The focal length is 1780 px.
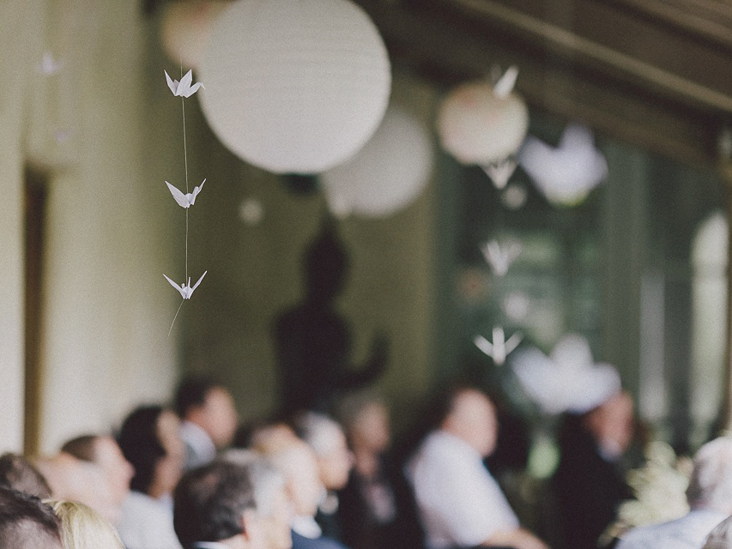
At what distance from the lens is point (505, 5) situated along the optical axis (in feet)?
27.5

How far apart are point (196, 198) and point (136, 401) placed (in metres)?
2.91

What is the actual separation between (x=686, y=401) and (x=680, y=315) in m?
0.66

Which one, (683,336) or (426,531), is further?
(683,336)

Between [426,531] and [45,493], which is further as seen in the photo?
[426,531]

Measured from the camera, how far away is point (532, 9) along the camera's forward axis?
8.31 metres

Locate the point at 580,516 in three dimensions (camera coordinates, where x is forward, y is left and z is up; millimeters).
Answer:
(7946, -958, -1082)

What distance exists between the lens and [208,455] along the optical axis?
294 inches

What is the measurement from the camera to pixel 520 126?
809 cm

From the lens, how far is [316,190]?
1256 centimetres

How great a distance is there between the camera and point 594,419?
829 cm

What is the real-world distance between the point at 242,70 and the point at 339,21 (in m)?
0.27

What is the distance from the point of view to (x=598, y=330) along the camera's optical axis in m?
13.5

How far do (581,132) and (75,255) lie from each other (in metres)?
6.51

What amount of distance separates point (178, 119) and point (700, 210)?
4364mm

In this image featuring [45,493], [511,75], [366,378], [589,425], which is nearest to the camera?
[45,493]

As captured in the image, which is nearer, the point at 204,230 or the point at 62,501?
the point at 62,501

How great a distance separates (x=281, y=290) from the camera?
43.4ft

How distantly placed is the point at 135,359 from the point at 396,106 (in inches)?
170

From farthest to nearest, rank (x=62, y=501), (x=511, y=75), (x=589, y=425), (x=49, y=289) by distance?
(x=589, y=425) → (x=49, y=289) → (x=511, y=75) → (x=62, y=501)

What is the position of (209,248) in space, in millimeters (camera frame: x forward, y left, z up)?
(13197, 1160, 194)

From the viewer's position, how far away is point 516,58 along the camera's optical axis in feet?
34.0

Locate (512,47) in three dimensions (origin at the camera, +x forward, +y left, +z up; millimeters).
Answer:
(10328, -852, 1318)
